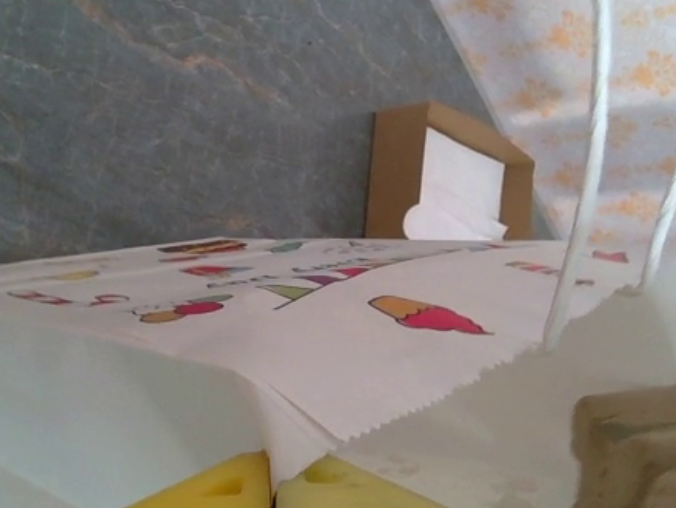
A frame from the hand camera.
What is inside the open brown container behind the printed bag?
White paper or tissue
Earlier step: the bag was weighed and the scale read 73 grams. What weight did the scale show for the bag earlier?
The scale showed 73 grams.
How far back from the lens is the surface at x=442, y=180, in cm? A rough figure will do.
59
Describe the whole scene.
A white paper bag printed with colourful sweets and ice creams lies in front of the camera, with white cord handles on the right and yellow gripper fingers at the bottom edge. Behind it is an open brown box holding something white, and a brown molded object sits at the lower right. The background is a grey marbled surface beside a pale area with an orange floral pattern.
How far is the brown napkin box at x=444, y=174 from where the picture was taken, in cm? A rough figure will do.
60
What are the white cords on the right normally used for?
They are handles for carrying the bag.
